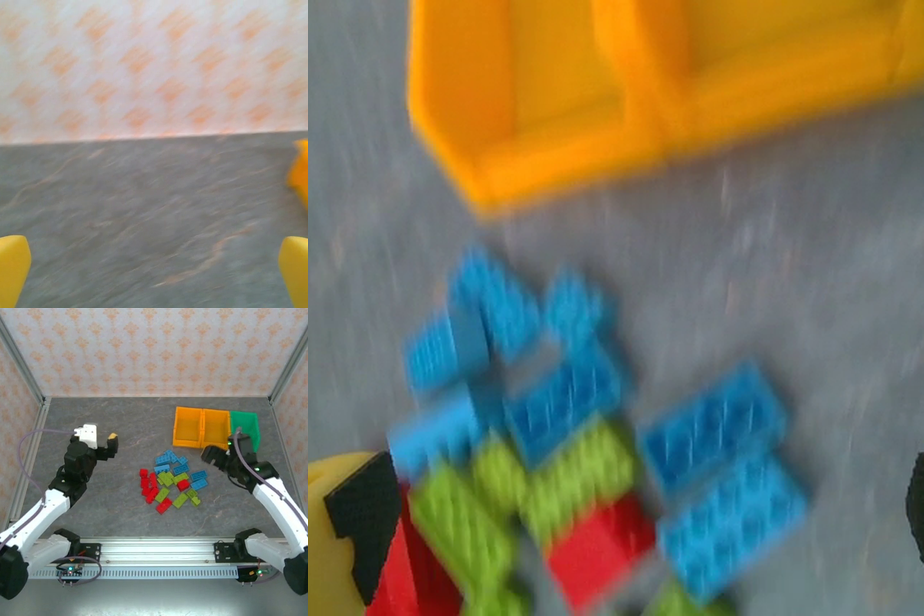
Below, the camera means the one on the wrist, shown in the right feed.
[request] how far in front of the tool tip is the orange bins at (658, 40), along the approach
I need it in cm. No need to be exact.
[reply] 21 cm
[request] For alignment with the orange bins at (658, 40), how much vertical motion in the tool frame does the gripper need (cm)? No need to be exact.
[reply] up: 5 cm
